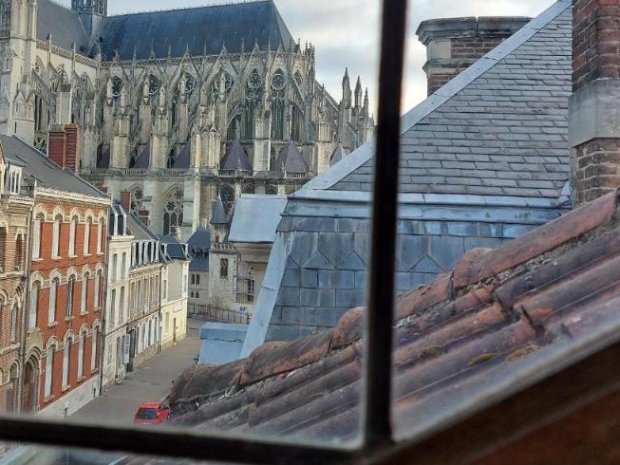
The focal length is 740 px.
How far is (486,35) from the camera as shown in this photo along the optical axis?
8580 millimetres

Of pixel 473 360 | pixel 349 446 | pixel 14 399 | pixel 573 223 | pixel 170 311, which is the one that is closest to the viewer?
pixel 349 446

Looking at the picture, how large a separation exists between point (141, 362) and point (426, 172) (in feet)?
72.3

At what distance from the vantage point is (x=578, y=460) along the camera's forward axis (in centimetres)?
60

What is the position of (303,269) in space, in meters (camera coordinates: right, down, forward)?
(-0.05, 0.23, 4.82)

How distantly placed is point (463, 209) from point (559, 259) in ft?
11.9

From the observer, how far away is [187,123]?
124 ft

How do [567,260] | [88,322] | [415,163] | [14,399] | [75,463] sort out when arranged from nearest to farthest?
[567,260] → [75,463] → [415,163] → [14,399] → [88,322]

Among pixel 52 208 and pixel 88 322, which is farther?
pixel 88 322

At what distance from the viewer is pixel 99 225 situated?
66.1ft

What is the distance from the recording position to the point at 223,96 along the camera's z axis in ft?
126

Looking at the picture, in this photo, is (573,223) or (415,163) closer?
(573,223)

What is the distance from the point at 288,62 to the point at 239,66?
101 inches

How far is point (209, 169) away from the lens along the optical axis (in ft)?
115

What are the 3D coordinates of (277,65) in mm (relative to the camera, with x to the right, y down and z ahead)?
(-1702, -8666, 38475)

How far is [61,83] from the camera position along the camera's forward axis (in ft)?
119

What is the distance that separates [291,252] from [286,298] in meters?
0.31

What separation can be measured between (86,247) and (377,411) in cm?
1979

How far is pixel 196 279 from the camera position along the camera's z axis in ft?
109

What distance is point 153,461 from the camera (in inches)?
70.0

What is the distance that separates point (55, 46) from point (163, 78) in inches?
234

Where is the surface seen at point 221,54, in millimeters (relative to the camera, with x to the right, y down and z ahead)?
(-4767, -9617, 39584)

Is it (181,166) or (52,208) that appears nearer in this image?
(52,208)
